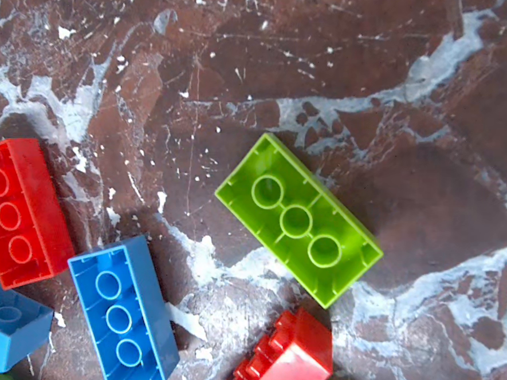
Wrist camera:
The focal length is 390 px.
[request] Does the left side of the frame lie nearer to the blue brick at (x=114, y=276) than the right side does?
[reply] Yes
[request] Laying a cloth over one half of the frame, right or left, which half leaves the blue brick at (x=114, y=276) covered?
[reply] Left
